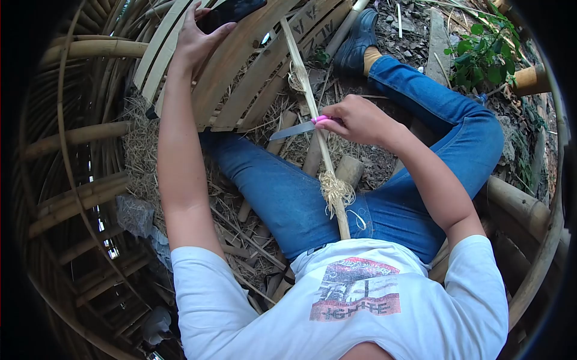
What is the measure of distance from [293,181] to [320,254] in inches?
7.43

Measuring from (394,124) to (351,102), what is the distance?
0.260 feet

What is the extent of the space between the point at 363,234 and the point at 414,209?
0.12 meters

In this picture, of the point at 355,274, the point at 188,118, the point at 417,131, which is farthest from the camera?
the point at 417,131

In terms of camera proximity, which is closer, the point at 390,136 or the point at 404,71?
the point at 390,136

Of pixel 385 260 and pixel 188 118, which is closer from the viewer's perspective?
pixel 188 118

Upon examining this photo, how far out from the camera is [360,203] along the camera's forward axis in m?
0.39

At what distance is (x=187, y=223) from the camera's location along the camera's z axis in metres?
0.23

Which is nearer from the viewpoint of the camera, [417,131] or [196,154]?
[196,154]

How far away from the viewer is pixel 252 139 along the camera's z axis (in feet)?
2.09

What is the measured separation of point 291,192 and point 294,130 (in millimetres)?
161

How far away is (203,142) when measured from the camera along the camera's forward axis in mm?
693

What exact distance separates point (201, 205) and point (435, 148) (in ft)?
1.56

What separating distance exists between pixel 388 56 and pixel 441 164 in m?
0.36

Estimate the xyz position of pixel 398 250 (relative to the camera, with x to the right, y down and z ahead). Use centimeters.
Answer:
(18.9, 11.7, 27.8)

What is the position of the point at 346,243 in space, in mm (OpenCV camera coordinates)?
(99, 108, 325)

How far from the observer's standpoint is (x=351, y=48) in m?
0.40

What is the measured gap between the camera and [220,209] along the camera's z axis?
0.78 m

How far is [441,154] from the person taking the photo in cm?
30.0

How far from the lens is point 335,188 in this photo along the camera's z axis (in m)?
0.32

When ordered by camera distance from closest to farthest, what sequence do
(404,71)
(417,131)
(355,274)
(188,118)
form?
(188,118)
(355,274)
(404,71)
(417,131)

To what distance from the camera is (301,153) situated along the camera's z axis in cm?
59.7

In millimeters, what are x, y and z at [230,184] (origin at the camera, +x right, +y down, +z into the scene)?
(-256, -4, 719)
